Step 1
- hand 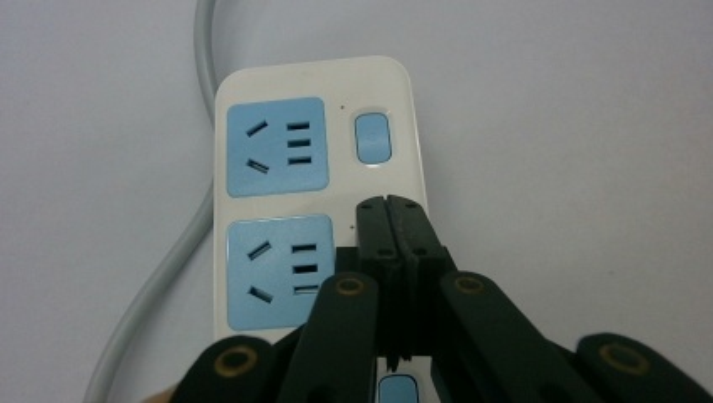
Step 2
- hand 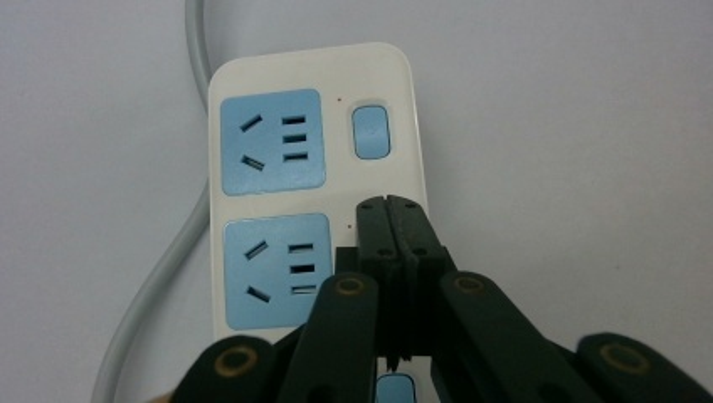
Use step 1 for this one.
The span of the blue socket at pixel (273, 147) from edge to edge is 3.3 cm.
